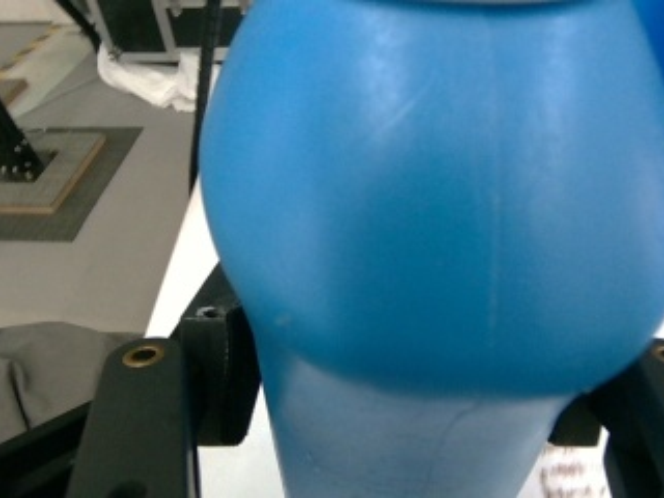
Give a pixel on a bottle, and its distance along the optical axis in cm. Return JSON.
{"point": [436, 208], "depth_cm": 5}
hey which is further back, the spot at pixel column 38, row 173 or the spot at pixel column 233, row 405
Return JSON.
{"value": "spot at pixel column 38, row 173"}
Of the two, the spot at pixel column 117, row 324 and the spot at pixel column 40, row 250, which one is farther back? Return JSON.
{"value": "spot at pixel column 40, row 250"}
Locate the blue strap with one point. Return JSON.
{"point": null}
